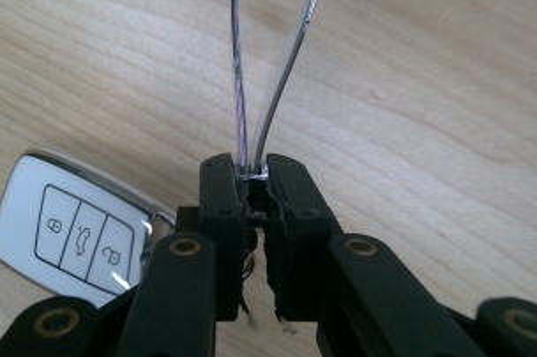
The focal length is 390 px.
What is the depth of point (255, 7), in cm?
14.0
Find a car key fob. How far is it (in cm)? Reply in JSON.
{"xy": [80, 225], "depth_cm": 11.9}
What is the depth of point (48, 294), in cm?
13.6
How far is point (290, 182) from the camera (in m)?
0.092
